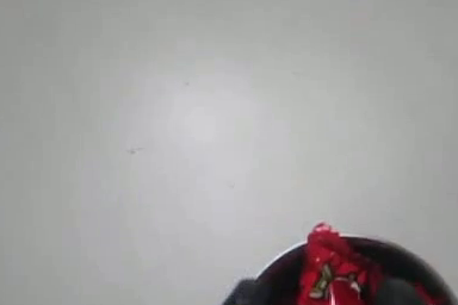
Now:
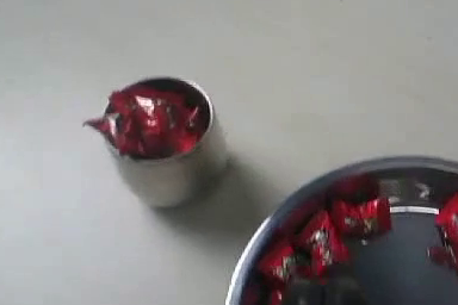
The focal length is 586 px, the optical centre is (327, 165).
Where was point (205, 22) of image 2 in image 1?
[454, 87]
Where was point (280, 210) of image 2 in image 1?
out of view
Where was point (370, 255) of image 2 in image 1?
out of view
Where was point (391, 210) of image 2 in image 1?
out of view
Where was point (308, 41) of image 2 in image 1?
out of view
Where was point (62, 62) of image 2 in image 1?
[209, 140]
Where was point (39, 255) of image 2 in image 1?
out of view
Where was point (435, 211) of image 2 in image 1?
out of view
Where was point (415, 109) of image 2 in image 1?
out of view
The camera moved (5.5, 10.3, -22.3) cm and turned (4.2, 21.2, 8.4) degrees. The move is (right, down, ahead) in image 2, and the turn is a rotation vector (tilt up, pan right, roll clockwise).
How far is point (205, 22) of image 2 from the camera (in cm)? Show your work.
In image 1: (454, 87)
Lens distortion: small
With the camera's turn undone = (454, 87) rotated by (-4.2, -21.2, -8.4) degrees = (226, 130)
Shift in y = 130 − 22 = 108 px
Pixels from centre = 130 − 165 = -35 px
Depth = (focal length × move down − pixels from centre × move ahead) ÷ shift = (586 × 10.3 − (-35) × (-22.3)) ÷ 108 = (6035.8 − 780.5) ÷ 108 = 5255.3 ÷ 108 = 48.7 cm
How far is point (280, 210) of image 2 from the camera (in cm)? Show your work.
In image 1: out of view, so can't triangulate
Depth ≈ 36.9 cm
